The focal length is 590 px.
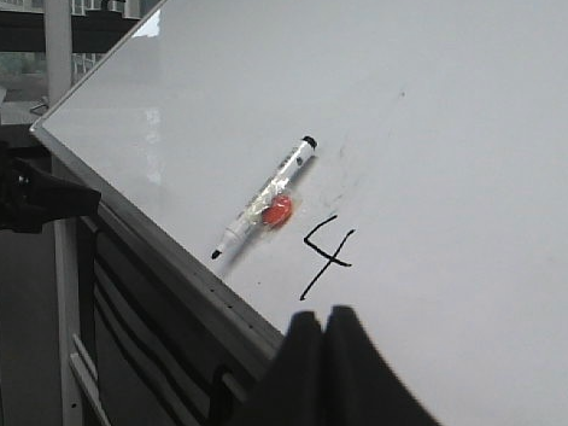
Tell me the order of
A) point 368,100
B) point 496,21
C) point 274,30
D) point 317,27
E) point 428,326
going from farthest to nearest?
point 274,30, point 317,27, point 368,100, point 496,21, point 428,326

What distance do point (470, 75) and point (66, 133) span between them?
62.7 centimetres

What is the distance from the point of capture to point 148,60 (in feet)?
2.835

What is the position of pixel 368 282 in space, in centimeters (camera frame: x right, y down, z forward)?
(5.7, 4.7, 39.4)

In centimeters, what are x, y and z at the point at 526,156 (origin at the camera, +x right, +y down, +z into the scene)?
(15.9, -3.7, 37.7)

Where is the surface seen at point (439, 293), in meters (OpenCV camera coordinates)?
(0.095, 0.049, 0.357)

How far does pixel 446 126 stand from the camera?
0.437m

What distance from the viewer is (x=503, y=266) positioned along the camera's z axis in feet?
1.124

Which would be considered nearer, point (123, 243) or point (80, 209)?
point (80, 209)

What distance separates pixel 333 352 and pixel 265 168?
0.454 m

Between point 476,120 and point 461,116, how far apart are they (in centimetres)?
1.5

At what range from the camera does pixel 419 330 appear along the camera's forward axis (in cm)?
35.1

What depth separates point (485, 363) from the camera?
31.4cm

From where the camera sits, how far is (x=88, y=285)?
1.137m

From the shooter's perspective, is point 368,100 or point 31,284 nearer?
point 368,100

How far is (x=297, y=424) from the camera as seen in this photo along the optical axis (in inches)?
2.95

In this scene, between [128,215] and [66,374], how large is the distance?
2.369 feet

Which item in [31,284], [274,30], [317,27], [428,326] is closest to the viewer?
[428,326]

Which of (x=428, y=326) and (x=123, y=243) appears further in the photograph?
(x=123, y=243)

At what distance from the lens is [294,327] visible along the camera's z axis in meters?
0.104

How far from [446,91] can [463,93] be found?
17 millimetres

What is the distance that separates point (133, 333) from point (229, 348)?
0.287 metres

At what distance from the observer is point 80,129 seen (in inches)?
33.79
